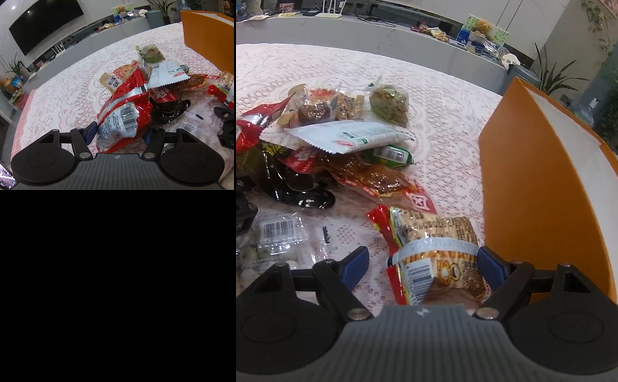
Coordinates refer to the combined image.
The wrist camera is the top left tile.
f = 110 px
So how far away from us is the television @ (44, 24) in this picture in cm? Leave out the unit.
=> 110.6
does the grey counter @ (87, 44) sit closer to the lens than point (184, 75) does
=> no
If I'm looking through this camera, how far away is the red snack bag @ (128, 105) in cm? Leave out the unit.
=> 12.3
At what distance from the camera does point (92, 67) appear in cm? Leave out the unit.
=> 38.0
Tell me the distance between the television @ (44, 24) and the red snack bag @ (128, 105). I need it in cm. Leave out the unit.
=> 187.7
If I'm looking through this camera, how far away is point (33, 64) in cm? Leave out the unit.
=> 154.0
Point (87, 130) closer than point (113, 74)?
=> yes
